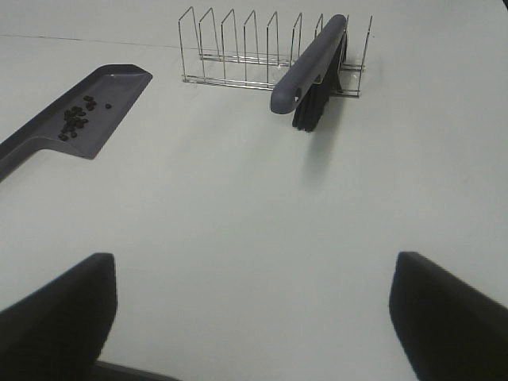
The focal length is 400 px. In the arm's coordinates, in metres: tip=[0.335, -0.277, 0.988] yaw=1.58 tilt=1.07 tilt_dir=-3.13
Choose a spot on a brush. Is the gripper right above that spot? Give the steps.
Brush: at (305, 67)
Going straight down, the gripper lands: below the picture
Offset right in the picture ≈ 0.067 m
Offset up in the picture ≈ 0.343 m
Picture right, in the arm's axes = (cos(yaw), sin(yaw)) = (cos(1.58), sin(1.58)) = (-0.009, 1.000)
Picture up, in the arm's axes = (-sin(yaw), cos(yaw)) = (-1.000, -0.009)
Move = offset right * picture right + offset up * picture up = 0.067 * (-0.009, 1.000) + 0.343 * (-1.000, -0.009) = (-0.344, 0.064) m
New position = tip + move = (0.335, -0.277) + (-0.344, 0.064) = (-0.009, -0.213) m
Distance to move = sqrt((-0.344)^2 + 0.064^2) = 0.350 m
Lined up (within 0.02 m)? 0.350 >= 0.02, so no
